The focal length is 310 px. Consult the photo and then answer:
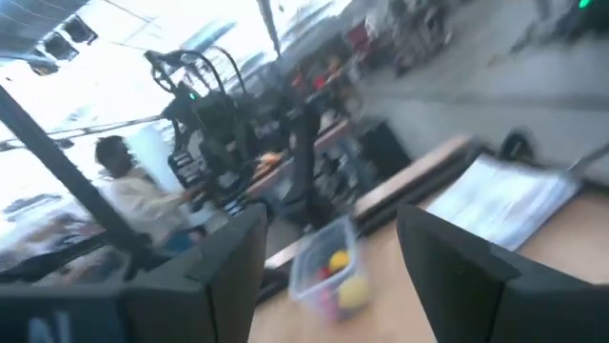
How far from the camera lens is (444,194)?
1.760 feet

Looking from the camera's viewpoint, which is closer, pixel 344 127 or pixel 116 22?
pixel 344 127

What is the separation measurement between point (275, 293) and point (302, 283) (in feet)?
0.757

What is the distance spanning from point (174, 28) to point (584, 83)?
3.880 meters

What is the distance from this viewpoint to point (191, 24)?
356.6 cm

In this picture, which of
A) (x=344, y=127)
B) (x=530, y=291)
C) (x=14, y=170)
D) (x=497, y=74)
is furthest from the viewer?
(x=497, y=74)

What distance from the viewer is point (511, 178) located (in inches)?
18.08

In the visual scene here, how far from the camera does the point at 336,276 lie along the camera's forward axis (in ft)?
1.530

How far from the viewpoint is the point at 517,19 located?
3.882 meters

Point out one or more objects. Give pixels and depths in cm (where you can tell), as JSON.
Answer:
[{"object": "tupperware", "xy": [326, 269], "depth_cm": 60.7}, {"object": "person", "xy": [124, 191]}]

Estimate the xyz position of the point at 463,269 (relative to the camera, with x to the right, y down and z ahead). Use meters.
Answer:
(0.035, 0.022, 0.067)

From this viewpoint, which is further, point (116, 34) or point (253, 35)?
point (253, 35)

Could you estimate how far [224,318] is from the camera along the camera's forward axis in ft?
0.230

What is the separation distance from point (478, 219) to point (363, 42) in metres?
4.495

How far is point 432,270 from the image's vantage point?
0.267 ft

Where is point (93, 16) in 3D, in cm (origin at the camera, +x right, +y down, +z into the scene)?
(-176.0, -127.5, 254.9)

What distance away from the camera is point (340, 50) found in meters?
4.454

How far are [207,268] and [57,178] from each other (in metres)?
0.726
